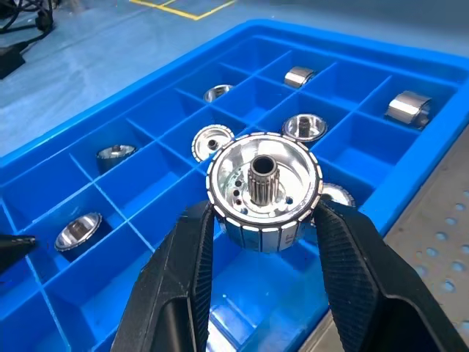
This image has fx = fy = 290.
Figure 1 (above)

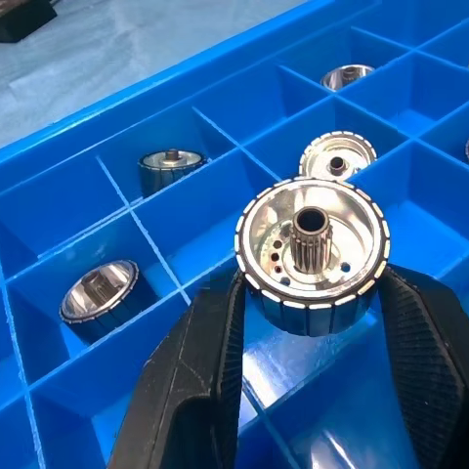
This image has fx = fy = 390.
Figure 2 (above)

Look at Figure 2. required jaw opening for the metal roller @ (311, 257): 0.035 m
